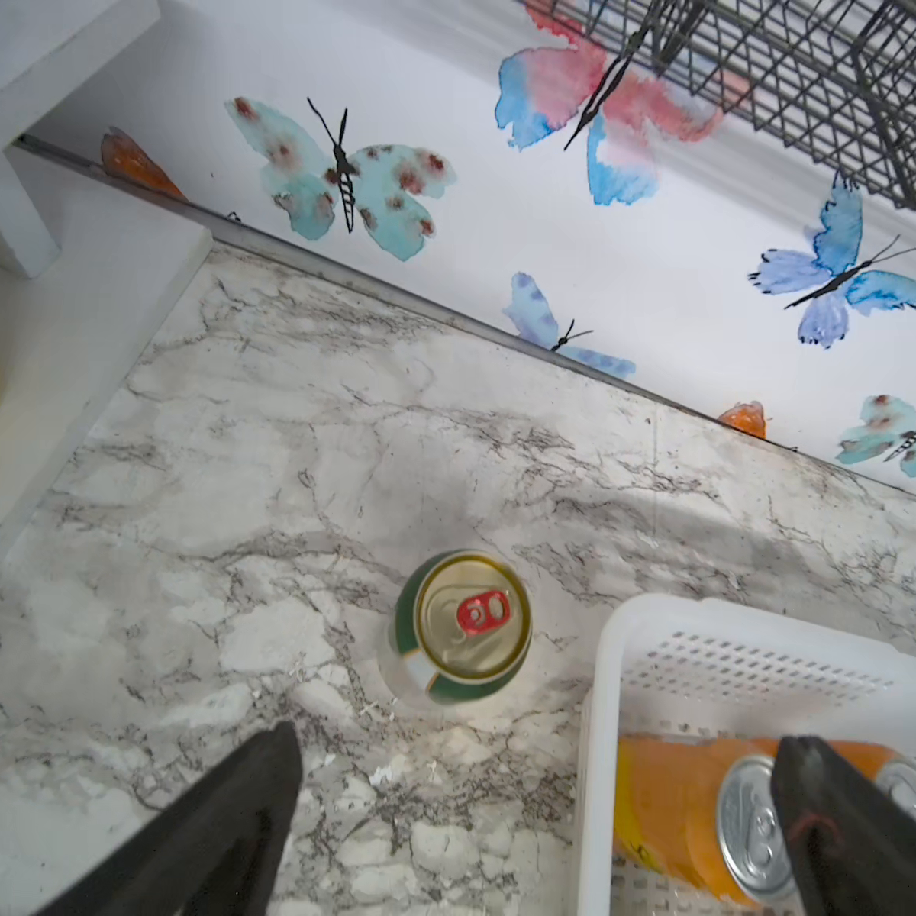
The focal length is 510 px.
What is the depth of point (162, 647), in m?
0.275
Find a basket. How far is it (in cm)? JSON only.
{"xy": [707, 666], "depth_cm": 31.1}
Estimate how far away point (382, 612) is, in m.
0.321
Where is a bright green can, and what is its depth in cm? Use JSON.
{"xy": [459, 627], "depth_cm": 22.3}
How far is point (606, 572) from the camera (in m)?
0.386
